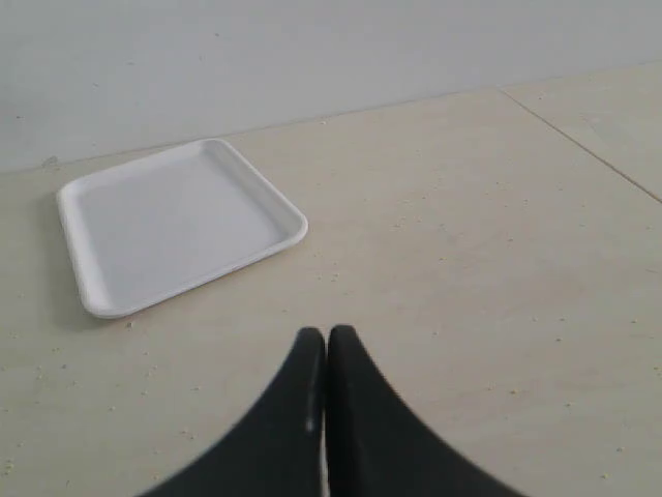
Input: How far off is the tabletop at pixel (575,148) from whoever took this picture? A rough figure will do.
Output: 55 cm
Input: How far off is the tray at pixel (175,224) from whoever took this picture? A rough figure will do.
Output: 50 cm
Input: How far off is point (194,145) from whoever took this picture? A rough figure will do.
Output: 63 cm
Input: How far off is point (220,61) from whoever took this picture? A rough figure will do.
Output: 61 cm
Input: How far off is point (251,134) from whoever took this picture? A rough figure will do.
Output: 67 cm
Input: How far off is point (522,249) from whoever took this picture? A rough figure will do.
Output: 42 cm
